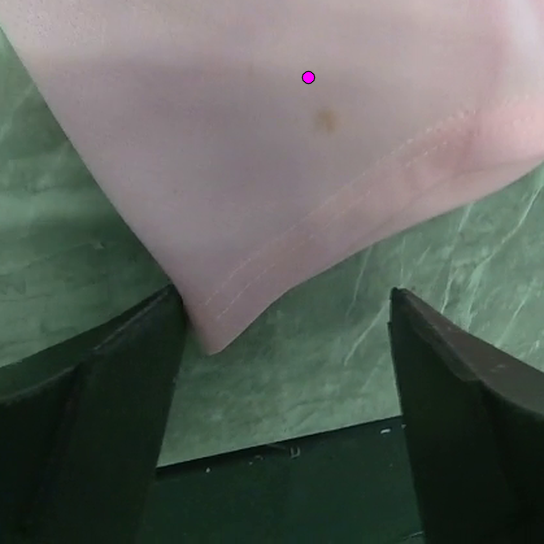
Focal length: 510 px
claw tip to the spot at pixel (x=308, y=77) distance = 63 mm
